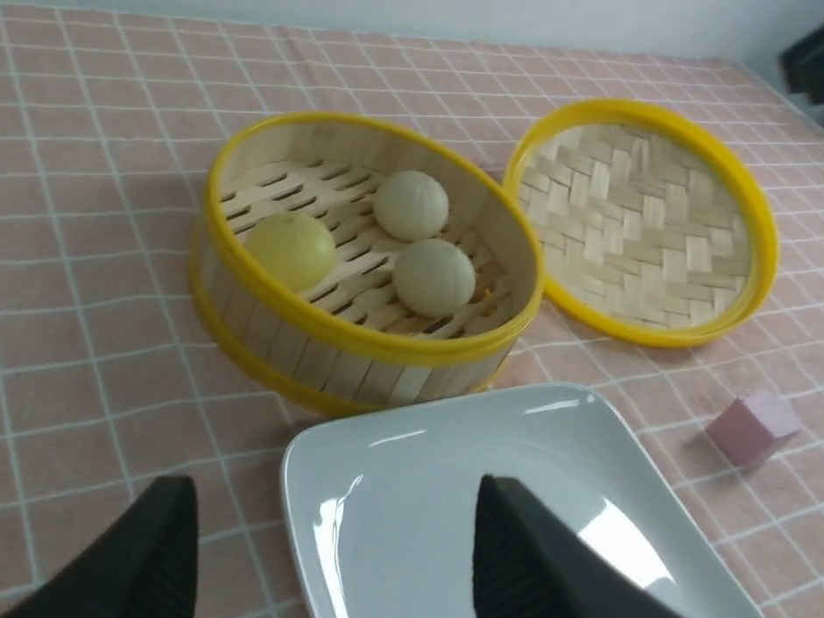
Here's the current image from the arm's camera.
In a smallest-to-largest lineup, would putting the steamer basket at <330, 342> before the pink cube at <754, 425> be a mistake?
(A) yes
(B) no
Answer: (A)
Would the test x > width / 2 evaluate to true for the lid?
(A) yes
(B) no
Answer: (A)
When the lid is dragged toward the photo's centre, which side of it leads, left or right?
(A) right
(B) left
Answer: (B)
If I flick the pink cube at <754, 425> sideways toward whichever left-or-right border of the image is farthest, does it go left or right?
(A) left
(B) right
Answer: (A)
